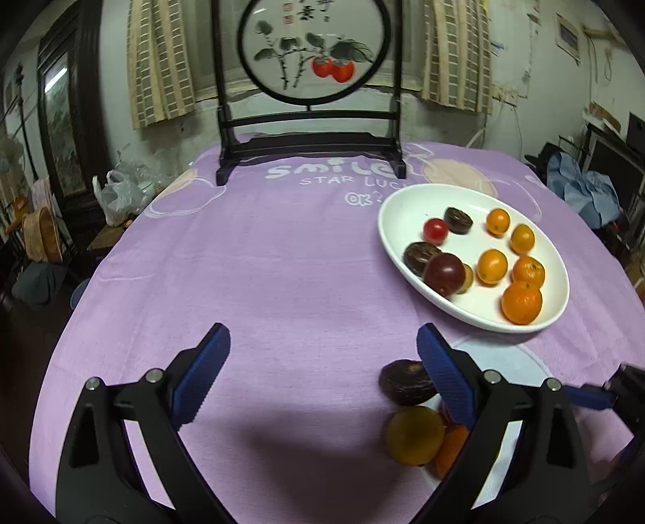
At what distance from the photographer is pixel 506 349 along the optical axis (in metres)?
0.171

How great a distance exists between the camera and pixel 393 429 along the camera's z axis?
4.64 inches

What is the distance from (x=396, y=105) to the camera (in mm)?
395

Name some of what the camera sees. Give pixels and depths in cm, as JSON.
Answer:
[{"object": "framed round painting", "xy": [314, 48], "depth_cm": 32.8}]

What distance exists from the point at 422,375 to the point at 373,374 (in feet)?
0.147

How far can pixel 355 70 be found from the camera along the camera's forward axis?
33.8cm

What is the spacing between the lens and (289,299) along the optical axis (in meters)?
0.226

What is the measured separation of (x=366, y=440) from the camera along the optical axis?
0.433 feet

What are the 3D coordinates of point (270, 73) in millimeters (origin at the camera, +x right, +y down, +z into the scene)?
(-103, -358, 383)

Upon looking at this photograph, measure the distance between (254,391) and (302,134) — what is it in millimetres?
459

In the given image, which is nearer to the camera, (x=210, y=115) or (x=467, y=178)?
(x=467, y=178)

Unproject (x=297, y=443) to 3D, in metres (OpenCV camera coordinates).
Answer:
(-0.017, 0.126, 0.132)

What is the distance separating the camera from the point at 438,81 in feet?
2.267

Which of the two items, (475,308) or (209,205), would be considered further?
(209,205)

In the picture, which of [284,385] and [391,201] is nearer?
[284,385]

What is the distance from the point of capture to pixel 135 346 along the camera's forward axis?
6.82 inches

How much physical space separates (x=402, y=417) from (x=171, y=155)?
1.378m

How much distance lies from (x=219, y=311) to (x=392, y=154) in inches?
16.61
